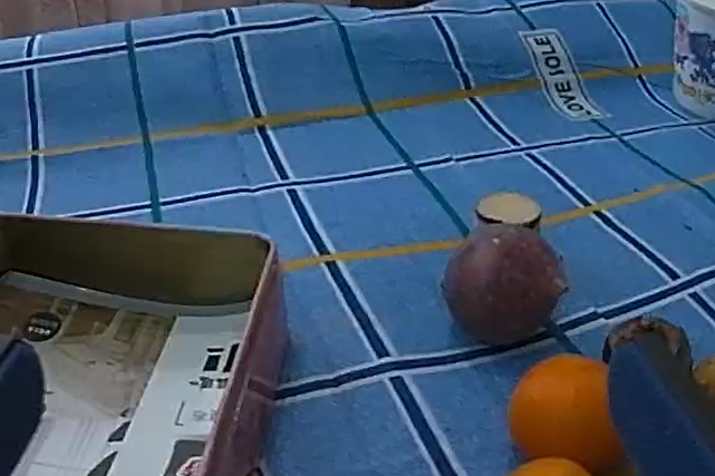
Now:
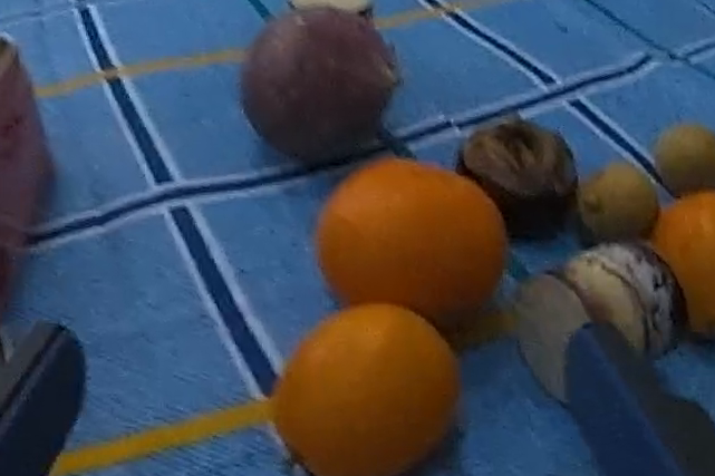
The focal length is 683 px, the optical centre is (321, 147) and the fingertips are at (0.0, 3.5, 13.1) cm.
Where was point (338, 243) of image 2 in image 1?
[524, 414]
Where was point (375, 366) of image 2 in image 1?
out of view
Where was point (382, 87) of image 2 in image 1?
[554, 294]
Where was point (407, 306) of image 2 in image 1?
[571, 459]
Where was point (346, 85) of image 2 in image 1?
[529, 293]
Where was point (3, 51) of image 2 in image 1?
[267, 251]
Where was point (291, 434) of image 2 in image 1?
out of view
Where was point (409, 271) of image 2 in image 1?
[572, 434]
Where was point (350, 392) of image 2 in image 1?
out of view
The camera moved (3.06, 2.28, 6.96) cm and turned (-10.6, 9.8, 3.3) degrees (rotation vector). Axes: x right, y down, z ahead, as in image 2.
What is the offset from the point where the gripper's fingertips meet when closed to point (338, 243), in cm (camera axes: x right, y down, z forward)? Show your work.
In image 1: (524, 414)
Lens distortion: too large to triangulate
Depth by eye ≈ 15.6 cm
Right of the camera = (x − centre x) × depth ÷ focal length = (338 − 321) × 15.6 ÷ 683 = 0.4 cm
Down from the camera = (y − centre y) × depth ÷ focal length = (243 − 147) × 15.6 ÷ 683 = 2.2 cm
From the fingertips = (right, down, depth) − fingertips = (0.4, 2.2, 15.6) − (0.0, 3.5, 13.1) = (0.4, -1.3, 2.5) cm
Between the fingers? no
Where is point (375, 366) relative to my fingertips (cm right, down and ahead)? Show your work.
In image 1: out of view, so can't triangulate
Depth by eye ≈ 12.5 cm
Right of the camera ≈ 1.0 cm
Down from the camera ≈ 4.2 cm
From the fingertips = (right, down, depth) − fingertips = (1.0, 4.2, 12.5) − (0.0, 3.5, 13.1) = (1.0, 0.7, -0.6) cm
Between the fingers? yes
